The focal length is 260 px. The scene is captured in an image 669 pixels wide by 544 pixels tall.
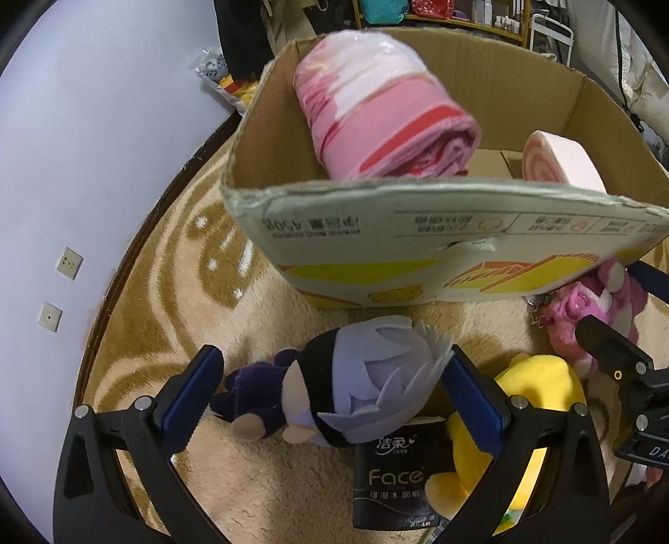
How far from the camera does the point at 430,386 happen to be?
7.8 centimetres

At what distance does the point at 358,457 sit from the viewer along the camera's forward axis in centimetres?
10.1

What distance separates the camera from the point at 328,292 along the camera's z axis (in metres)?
0.124

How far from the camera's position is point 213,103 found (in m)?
0.877

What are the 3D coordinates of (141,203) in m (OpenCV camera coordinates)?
(-0.723, -0.266, 0.765)

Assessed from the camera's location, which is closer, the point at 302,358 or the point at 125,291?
the point at 302,358

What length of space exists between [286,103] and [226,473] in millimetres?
213

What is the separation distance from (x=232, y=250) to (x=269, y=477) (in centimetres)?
16.9

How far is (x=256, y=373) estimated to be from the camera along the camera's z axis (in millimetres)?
107

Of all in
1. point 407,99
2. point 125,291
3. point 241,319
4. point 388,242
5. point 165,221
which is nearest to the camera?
point 407,99

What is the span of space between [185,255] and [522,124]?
32.3 centimetres

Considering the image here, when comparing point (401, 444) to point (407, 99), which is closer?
point (407, 99)

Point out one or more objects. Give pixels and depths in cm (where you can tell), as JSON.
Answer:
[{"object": "pink-white foam roll", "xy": [560, 161]}, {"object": "rolled pink blanket", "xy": [385, 109], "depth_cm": 5.7}, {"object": "cardboard box", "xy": [376, 234], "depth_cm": 7.1}, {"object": "silver-haired doll", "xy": [356, 389], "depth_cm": 7.5}, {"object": "white wall", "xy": [84, 147]}, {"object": "black tissue pack", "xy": [393, 477], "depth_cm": 9.1}]

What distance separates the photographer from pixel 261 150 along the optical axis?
0.082m

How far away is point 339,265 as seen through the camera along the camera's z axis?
0.092 metres

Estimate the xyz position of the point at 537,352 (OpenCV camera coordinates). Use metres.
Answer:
(0.132, 0.051, 0.119)

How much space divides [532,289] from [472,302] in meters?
0.042

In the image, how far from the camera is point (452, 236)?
0.070 m
